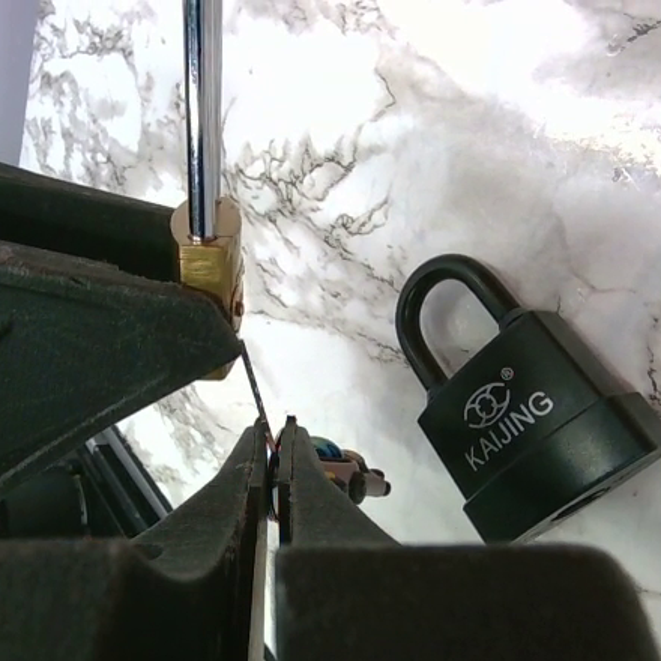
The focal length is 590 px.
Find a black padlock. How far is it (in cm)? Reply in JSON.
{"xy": [532, 428], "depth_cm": 15.4}
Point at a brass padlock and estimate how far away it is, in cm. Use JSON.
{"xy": [209, 265], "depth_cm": 9.7}
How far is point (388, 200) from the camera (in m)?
0.219
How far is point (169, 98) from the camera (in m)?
0.329
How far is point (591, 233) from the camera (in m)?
0.166
